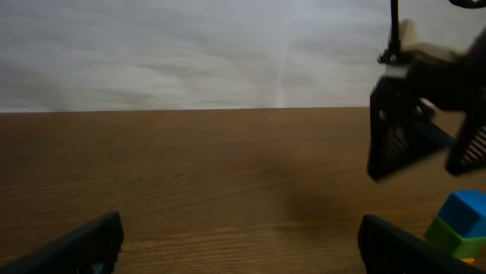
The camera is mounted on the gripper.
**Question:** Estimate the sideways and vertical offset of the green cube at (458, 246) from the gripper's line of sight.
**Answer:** Right: 7.4 inches; down: 4.3 inches

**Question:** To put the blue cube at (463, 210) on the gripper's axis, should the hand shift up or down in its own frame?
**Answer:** Down

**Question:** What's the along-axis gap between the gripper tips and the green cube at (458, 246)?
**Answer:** 3.6 inches

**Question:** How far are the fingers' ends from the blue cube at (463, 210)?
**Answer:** 9.0 inches

